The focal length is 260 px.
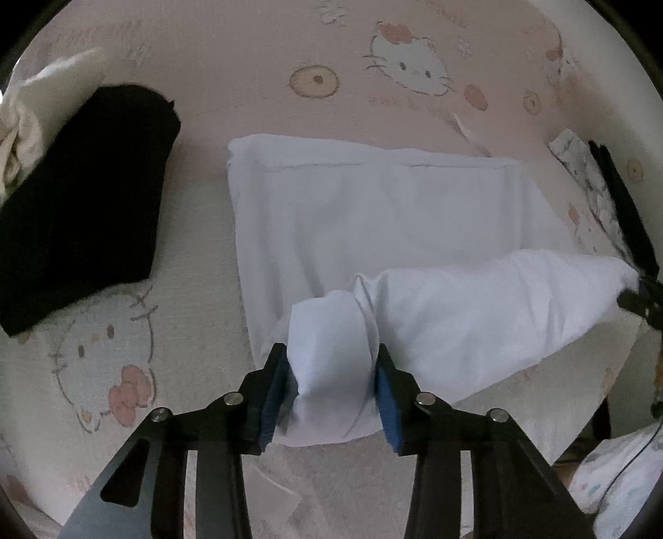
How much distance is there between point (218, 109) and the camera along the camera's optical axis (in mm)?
266

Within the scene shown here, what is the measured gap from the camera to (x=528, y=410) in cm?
15.6

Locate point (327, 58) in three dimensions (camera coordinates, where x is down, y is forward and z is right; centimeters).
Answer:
(-34.9, 29.6, -0.4)

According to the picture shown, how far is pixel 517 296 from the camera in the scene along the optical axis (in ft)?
0.468

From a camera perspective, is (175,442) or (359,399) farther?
(359,399)

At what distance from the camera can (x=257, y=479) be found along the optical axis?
0.128m

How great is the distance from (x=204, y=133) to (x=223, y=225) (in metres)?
0.154

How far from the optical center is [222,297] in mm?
186

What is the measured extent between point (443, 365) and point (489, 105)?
530 millimetres

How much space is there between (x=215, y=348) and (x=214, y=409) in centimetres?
10.4

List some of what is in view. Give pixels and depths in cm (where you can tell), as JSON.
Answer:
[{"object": "black garment", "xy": [83, 199]}, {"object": "white garment", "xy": [373, 216], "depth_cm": 22.8}, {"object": "cartoon-print sheet", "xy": [249, 50]}]

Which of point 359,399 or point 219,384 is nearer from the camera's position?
point 359,399

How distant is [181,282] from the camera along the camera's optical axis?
0.617 ft

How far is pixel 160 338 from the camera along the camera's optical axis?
0.166 metres

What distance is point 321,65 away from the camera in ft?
0.974

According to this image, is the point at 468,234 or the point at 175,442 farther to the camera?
the point at 468,234

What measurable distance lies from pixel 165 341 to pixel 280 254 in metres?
0.117

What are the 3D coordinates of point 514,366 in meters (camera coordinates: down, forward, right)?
(0.060, 0.133, 0.126)
